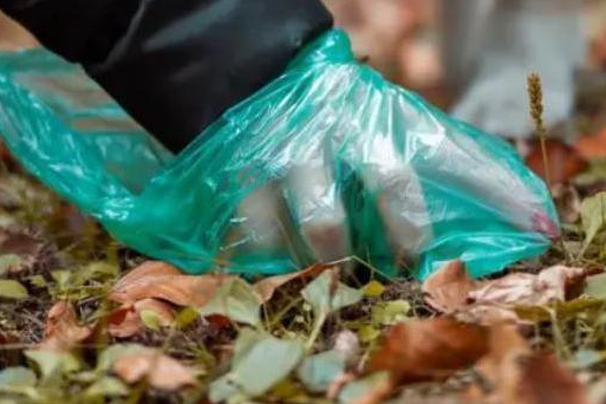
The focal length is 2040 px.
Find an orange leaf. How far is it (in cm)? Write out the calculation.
Position in the image: (429, 349)
Edges: (369, 362), (488, 338)
Apparent size = sqrt((488 - 369)^2 + (362 - 338)^2) = 121 px
Real size ≈ 4.9 cm
Depth = focal length * real size / apparent size = 2040 * 4.9 / 121 = 82.6 cm
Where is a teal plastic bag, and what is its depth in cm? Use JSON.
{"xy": [278, 171], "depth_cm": 96.3}
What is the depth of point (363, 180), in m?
0.968
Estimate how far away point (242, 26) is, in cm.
98.6
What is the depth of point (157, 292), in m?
0.934
